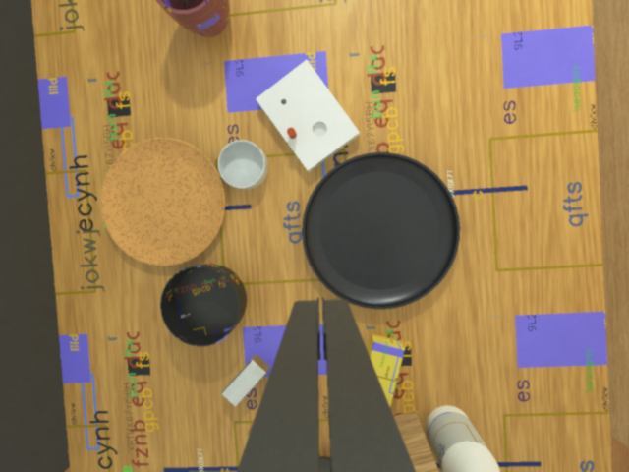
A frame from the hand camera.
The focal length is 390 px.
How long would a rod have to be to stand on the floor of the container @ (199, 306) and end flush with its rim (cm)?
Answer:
3
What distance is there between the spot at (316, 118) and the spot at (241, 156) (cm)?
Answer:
10
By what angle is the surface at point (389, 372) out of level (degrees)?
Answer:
0
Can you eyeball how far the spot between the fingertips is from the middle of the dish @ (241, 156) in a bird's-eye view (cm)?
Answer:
14
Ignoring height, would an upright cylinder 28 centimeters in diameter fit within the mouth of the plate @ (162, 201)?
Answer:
nope
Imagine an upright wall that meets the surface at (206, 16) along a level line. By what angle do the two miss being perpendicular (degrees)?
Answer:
88
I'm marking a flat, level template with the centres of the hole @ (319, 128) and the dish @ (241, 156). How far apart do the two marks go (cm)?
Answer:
10
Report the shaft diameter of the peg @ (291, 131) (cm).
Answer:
1
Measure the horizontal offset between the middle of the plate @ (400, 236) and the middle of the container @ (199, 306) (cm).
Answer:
22
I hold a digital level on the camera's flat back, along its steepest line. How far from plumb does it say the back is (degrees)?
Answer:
85
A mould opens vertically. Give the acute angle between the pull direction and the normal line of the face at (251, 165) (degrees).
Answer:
0
